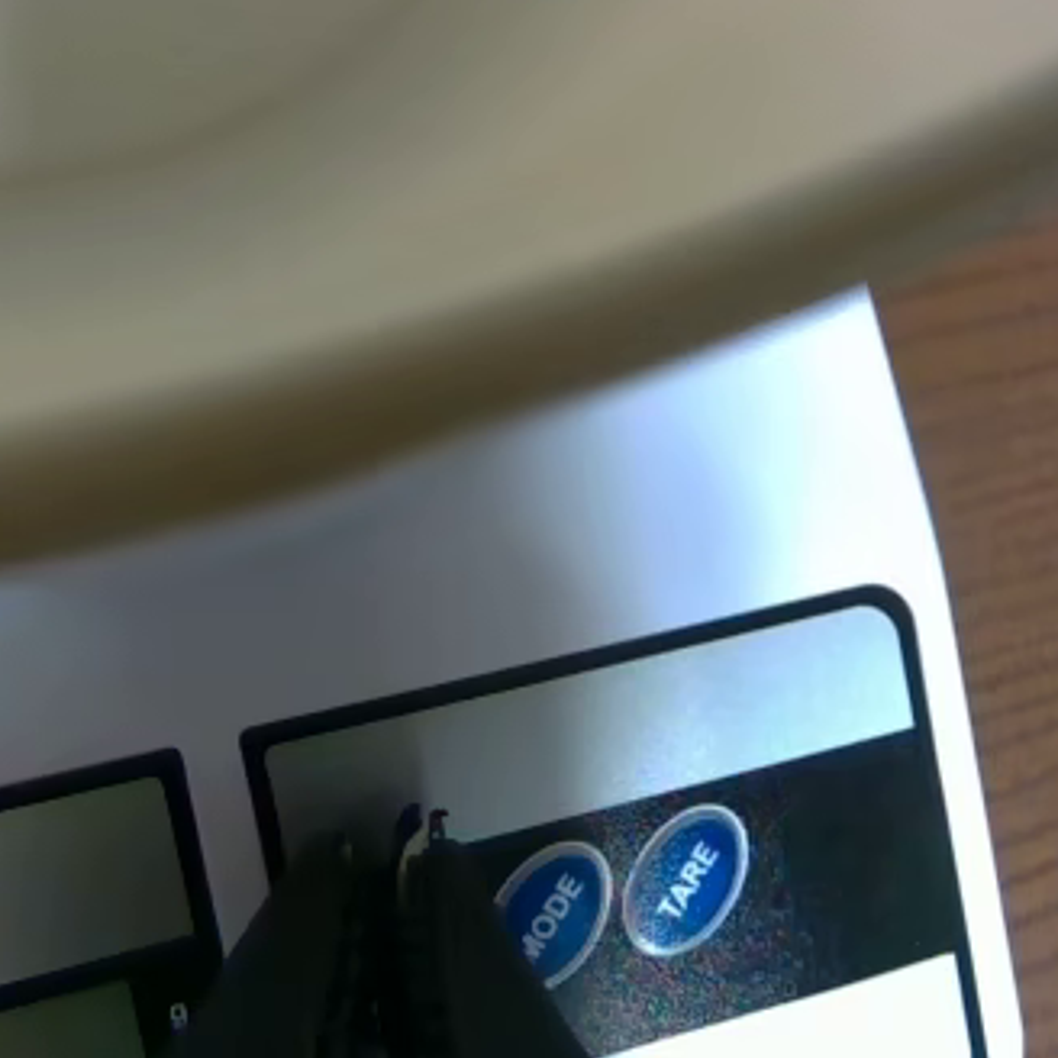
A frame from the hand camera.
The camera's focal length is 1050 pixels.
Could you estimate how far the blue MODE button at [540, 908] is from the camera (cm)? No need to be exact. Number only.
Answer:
10
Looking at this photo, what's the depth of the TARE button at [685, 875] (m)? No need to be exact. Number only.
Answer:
0.10
